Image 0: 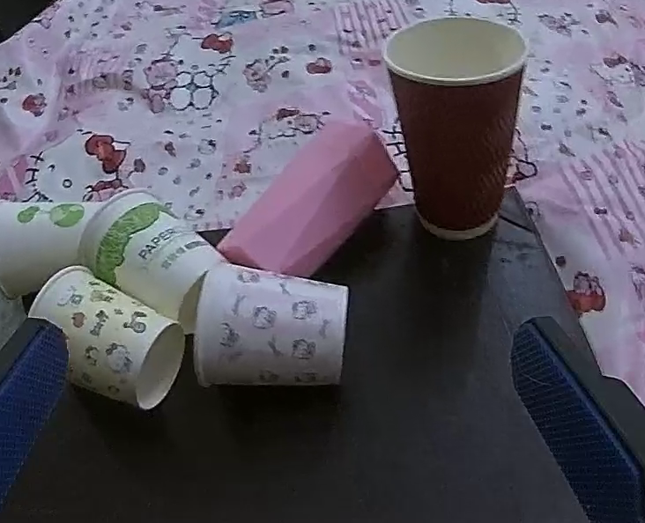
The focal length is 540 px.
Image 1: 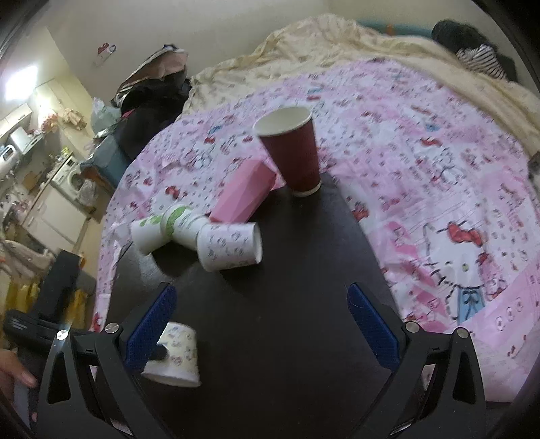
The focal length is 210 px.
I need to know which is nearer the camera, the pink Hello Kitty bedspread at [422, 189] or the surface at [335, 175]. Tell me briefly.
The pink Hello Kitty bedspread at [422, 189] is closer to the camera.

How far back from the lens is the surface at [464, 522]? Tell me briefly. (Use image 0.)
23.6 cm, roughly.

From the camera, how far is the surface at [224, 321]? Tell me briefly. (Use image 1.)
The surface at [224, 321] sits about 24.8 cm away.

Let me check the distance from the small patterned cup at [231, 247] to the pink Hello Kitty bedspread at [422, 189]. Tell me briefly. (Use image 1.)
My estimate is 28.9 cm.

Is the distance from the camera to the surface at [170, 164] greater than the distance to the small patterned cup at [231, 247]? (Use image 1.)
Yes

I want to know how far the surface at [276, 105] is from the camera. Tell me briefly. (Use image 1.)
Estimated at 55.3 cm.

